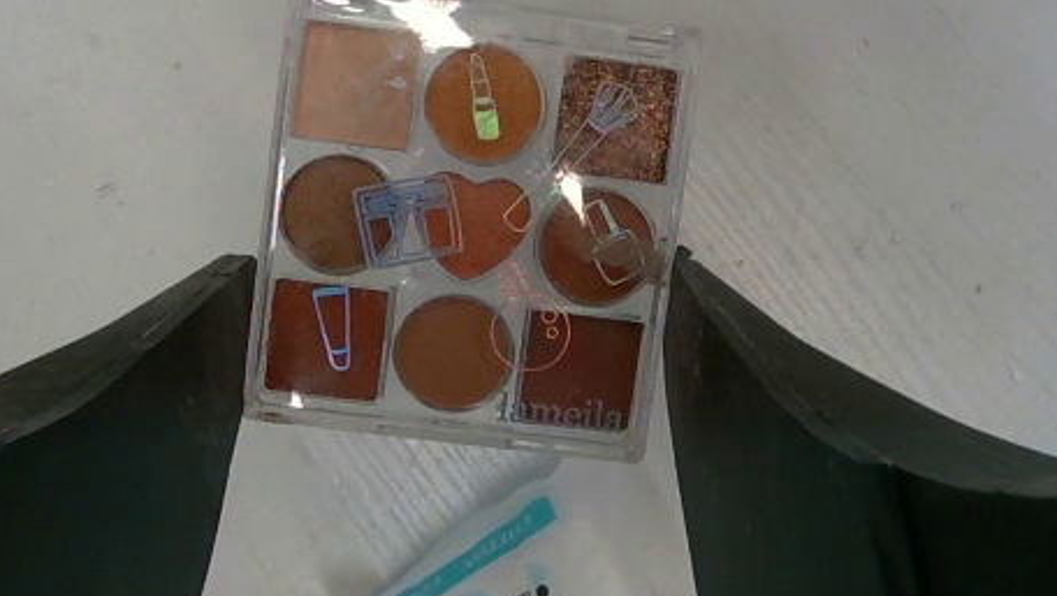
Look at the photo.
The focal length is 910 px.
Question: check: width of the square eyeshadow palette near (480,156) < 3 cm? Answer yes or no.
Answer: No.

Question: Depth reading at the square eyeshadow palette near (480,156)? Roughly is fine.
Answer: About 14 cm.

